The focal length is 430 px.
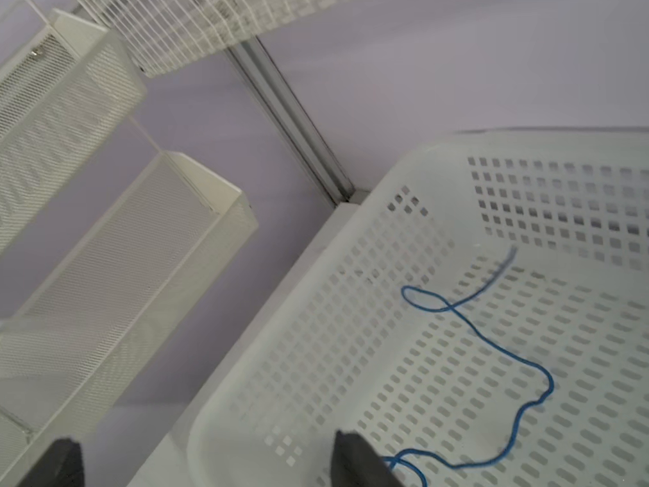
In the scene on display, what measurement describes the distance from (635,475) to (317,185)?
428 mm

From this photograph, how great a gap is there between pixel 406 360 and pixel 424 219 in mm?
121

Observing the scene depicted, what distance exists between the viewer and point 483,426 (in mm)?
363

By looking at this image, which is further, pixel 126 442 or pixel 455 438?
pixel 126 442

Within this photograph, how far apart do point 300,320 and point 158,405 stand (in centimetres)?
28.7

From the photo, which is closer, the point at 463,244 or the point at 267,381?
the point at 267,381

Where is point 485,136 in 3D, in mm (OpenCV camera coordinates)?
(125, -84, 403)

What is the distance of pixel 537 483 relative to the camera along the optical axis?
13.01 inches

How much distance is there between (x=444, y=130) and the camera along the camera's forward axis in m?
0.471

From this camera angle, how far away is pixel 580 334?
376mm

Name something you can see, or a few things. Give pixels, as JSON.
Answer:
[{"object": "blue cable", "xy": [548, 382]}]

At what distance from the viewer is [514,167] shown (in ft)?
1.304

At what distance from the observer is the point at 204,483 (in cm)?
30.9

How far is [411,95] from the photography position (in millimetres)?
462

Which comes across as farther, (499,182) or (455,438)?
(499,182)

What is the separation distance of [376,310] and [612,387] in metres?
0.158

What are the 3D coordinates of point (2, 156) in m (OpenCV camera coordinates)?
(-0.228, -0.058, 0.259)

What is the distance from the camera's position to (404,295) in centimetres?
44.1
